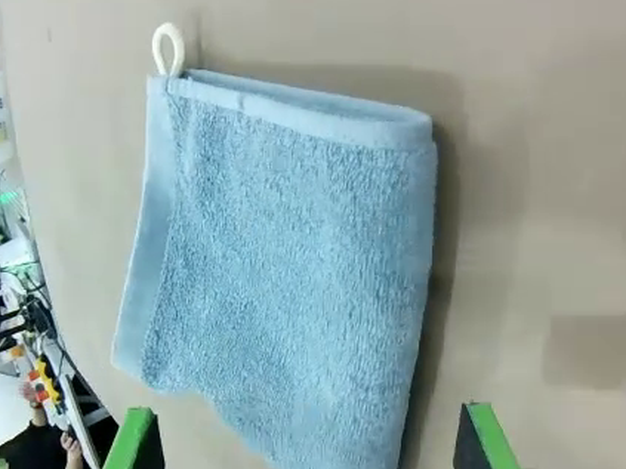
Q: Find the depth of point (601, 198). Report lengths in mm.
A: That's 129 millimeters.
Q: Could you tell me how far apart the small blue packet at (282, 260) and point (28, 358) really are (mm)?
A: I can't answer that: there isn't a small blue packet in the photo.
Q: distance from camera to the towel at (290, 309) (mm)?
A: The depth is 226 millimeters.
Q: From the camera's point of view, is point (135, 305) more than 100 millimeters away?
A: Yes.
